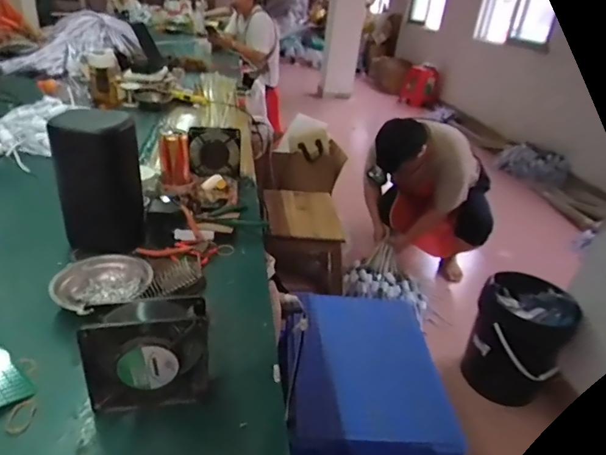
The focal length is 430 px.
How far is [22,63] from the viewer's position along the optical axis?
197.9 cm

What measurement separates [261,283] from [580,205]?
234.7 cm

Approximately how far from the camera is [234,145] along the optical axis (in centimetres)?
103.3

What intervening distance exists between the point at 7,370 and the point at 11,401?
0.043m

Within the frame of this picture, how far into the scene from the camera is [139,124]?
5.107 feet

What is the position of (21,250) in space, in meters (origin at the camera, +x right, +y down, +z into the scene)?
(-0.467, 0.039, 0.719)

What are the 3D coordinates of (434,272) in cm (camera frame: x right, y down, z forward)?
(69.5, 23.6, 228.6)

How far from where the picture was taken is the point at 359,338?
3.528ft

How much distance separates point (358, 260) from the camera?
6.853 feet

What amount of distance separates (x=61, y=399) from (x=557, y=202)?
2648 millimetres

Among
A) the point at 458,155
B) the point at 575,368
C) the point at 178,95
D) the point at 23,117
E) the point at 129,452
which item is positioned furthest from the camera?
the point at 458,155

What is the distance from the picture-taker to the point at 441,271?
2.264 m

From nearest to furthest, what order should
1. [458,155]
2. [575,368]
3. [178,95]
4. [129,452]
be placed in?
[129,452] < [575,368] < [178,95] < [458,155]

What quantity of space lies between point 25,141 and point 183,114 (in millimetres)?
648

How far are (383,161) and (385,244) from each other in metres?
0.478

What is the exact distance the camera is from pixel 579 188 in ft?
7.600

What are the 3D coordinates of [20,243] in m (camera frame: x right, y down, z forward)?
(-0.482, 0.027, 0.740)

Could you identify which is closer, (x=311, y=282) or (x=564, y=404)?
(x=564, y=404)

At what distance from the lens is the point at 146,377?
447mm

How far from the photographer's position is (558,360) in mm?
1399

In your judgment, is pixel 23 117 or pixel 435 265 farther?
pixel 435 265

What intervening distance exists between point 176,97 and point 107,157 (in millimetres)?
1095

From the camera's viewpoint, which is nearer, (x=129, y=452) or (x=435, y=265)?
(x=129, y=452)
